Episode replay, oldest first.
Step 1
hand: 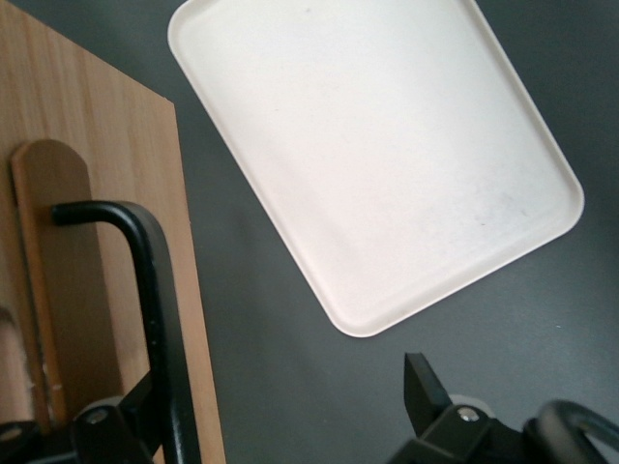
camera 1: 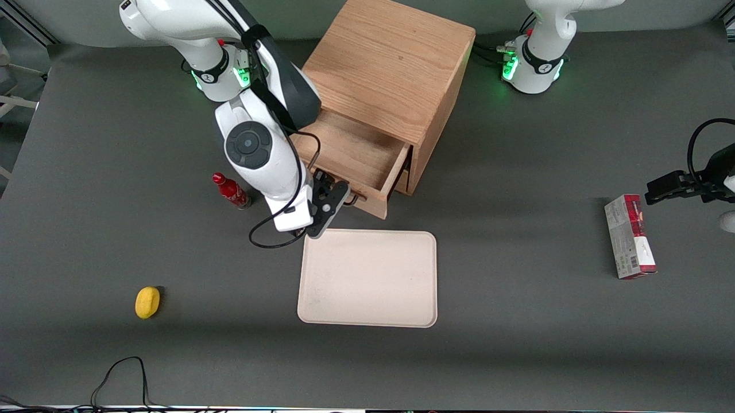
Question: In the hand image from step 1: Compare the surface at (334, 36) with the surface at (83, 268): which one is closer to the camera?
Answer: surface at (83, 268)

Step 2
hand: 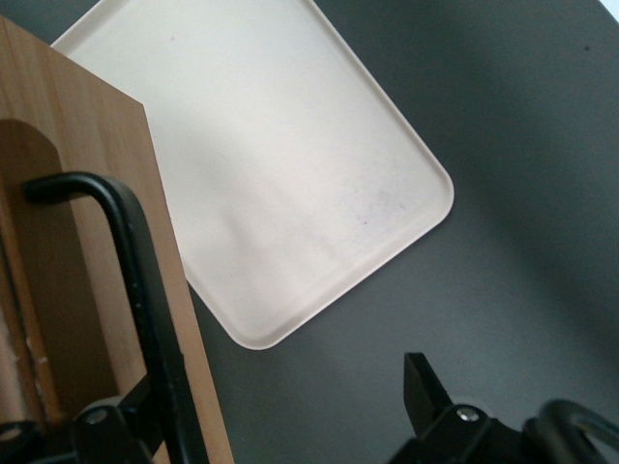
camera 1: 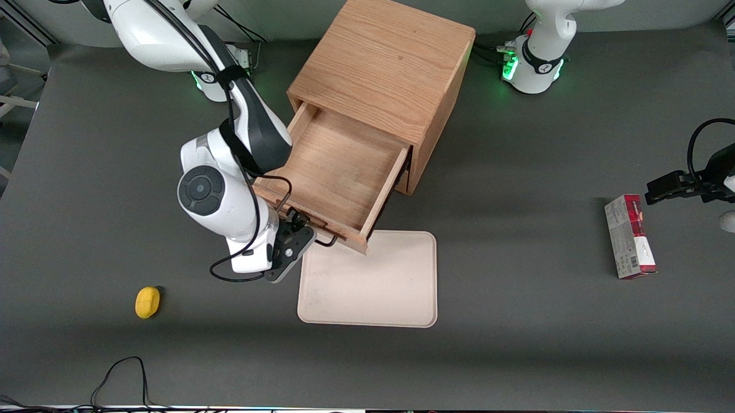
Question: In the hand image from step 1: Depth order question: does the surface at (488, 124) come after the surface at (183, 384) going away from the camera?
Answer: yes

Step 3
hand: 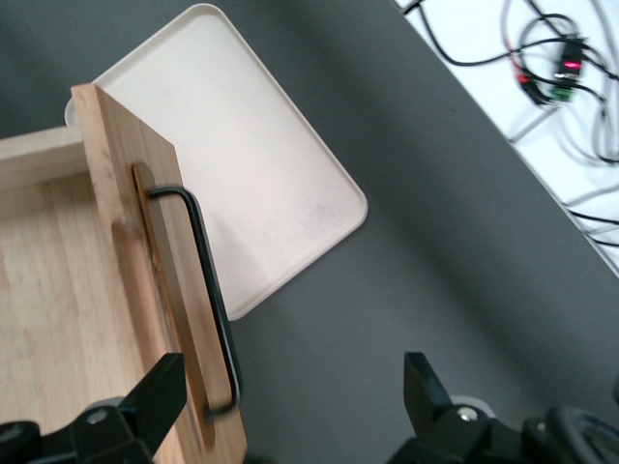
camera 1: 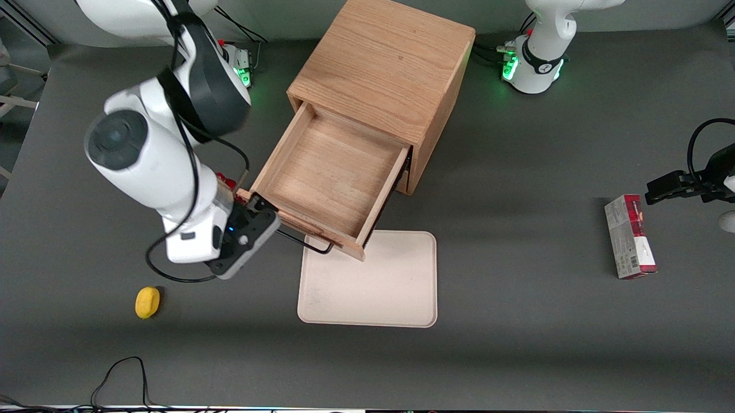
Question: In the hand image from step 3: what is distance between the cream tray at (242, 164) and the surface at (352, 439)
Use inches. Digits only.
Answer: 16.7

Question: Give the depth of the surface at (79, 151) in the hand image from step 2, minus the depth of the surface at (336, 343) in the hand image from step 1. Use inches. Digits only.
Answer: -9.6

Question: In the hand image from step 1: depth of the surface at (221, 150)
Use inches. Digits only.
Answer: 15.3

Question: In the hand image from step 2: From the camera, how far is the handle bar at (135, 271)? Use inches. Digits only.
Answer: 4.4

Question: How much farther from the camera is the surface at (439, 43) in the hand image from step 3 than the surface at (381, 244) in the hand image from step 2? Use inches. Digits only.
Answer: 6.0

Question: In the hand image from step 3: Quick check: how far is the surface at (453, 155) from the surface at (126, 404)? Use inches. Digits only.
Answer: 20.4

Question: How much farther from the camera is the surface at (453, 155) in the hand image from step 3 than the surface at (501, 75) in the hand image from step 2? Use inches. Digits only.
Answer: 6.8

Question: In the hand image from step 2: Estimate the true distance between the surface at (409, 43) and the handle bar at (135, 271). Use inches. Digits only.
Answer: 13.8

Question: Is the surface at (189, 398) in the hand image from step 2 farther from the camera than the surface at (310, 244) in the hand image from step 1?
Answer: no

